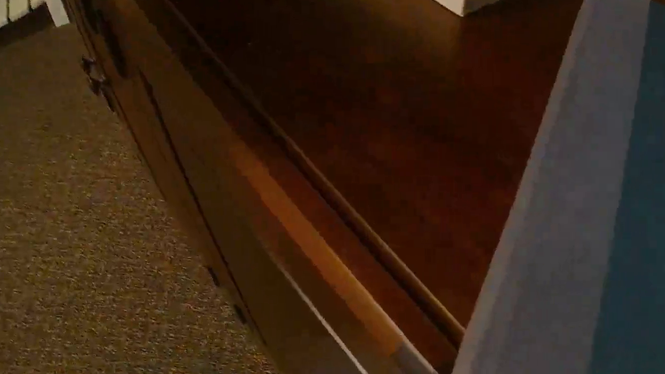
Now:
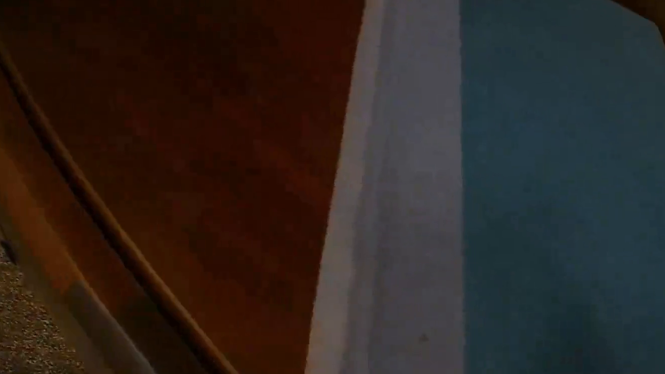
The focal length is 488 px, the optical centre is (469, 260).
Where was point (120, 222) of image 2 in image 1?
[436, 295]
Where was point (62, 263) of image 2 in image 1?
[390, 330]
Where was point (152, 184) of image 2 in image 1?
[453, 264]
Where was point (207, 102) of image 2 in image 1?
[479, 193]
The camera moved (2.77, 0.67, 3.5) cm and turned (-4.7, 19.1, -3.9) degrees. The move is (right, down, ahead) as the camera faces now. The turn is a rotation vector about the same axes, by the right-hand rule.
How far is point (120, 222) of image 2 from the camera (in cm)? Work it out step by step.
In image 1: (436, 295)
Lens distortion: too large to triangulate
Depth by eye: about 12.5 cm
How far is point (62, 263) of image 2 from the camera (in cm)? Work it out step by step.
In image 1: (390, 330)
Lens distortion: too large to triangulate
Depth by eye: about 12.2 cm
